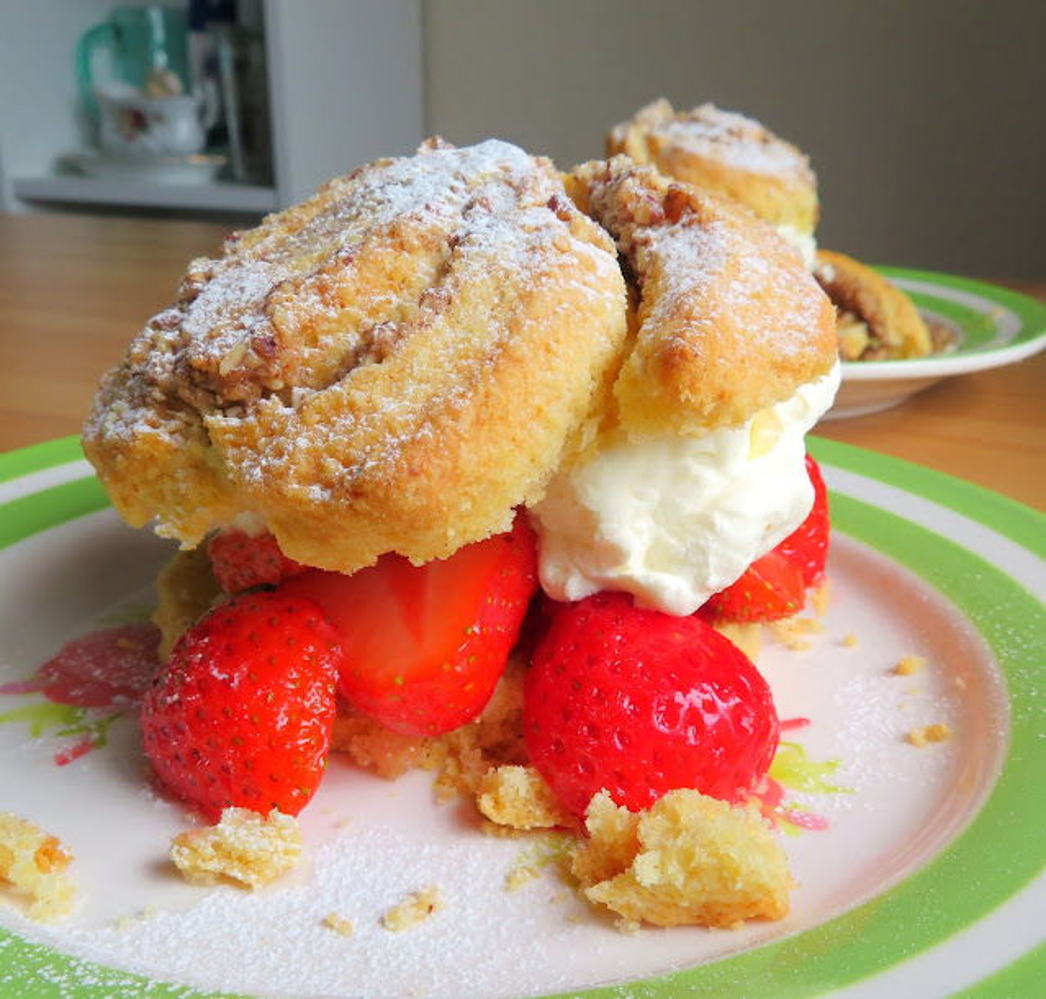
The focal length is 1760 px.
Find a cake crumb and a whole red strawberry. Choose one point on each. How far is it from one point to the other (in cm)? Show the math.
Cake crumb: at (683, 862), depth ≈ 20.2 cm
Whole red strawberry: at (642, 708), depth ≈ 21.9 cm
Difference in the image plane ≈ 1.6 cm
Depth difference = 21.9 − 20.2 = 1.7 cm
Distance = √(difference in the image plane² + depth difference²) = √(1.6² + 1.7²) = 2.3 cm
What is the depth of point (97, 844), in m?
0.217
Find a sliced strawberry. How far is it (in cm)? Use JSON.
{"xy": [428, 629], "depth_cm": 23.0}
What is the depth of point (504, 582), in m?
0.236
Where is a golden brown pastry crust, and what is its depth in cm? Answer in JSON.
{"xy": [374, 362], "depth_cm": 21.4}
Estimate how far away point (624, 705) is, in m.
0.220
